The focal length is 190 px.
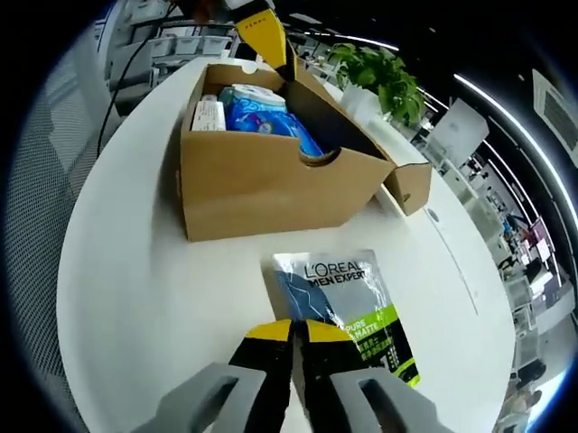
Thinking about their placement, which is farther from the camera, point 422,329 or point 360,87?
point 360,87

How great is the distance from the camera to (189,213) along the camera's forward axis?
0.341 ft

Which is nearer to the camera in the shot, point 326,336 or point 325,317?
point 326,336

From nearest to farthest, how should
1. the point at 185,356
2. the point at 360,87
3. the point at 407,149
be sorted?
the point at 185,356 → the point at 360,87 → the point at 407,149

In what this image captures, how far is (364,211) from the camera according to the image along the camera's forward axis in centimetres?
24.1

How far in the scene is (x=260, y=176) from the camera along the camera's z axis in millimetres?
102

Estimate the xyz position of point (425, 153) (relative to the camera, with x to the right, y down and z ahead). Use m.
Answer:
(2.145, -1.308, 2.499)

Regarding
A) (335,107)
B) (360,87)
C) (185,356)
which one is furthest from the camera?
(360,87)

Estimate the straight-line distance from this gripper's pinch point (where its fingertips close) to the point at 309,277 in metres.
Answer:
0.027

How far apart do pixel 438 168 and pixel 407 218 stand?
121.38 inches

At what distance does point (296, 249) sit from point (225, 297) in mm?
74

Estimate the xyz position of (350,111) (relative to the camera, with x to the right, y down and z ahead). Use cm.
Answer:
(18.3, -42.0, 55.5)

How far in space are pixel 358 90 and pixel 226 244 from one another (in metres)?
0.641

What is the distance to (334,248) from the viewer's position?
183mm

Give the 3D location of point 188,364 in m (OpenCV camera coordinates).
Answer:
(-0.068, 0.083, 0.082)

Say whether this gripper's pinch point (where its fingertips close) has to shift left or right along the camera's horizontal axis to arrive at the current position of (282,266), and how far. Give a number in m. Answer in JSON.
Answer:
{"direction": "left", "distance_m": 0.024}

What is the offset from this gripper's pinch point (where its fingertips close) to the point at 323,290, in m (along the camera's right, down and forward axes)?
(0.009, -0.009, 0.017)

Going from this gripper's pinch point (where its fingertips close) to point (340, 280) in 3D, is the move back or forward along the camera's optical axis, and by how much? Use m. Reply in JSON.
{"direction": "forward", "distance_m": 0.029}

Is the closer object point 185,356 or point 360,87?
point 185,356

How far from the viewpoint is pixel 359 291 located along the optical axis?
158 mm

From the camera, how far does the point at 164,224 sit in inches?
5.06

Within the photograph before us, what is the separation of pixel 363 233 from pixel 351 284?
0.252 feet

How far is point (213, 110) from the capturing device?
13.7 centimetres

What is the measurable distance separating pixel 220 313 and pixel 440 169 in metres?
3.378

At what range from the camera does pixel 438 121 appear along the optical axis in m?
3.690

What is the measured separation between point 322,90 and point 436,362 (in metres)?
0.503

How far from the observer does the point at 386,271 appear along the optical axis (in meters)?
0.193
